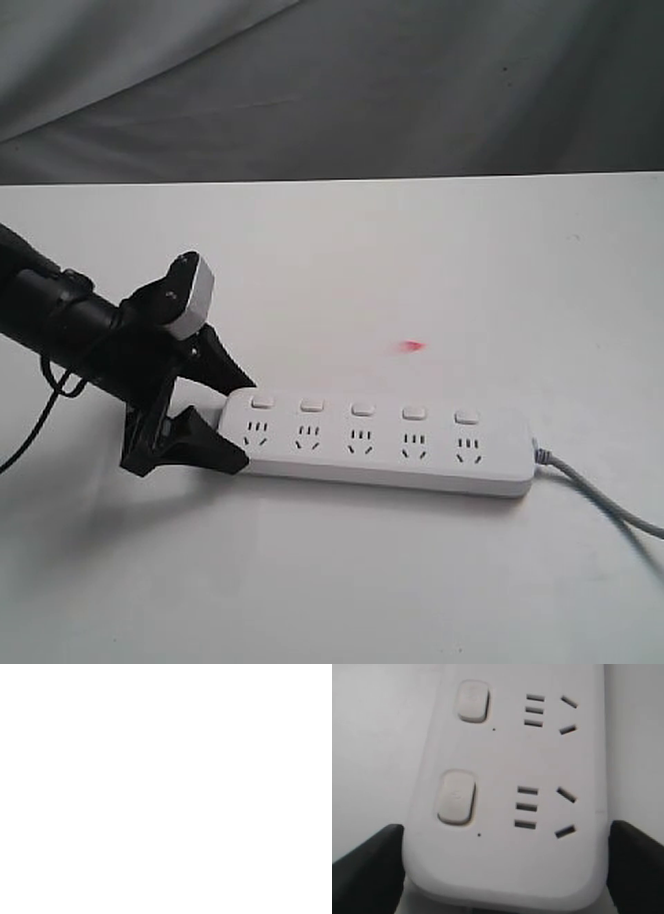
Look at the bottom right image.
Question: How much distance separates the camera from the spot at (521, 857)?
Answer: 4.3 inches

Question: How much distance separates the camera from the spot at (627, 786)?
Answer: 6.3 inches

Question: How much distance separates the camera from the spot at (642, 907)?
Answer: 3.9 inches

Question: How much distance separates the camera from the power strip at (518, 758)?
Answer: 4.9 inches

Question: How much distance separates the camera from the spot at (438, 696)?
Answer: 5.3 inches

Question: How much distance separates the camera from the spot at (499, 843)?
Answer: 4.4 inches

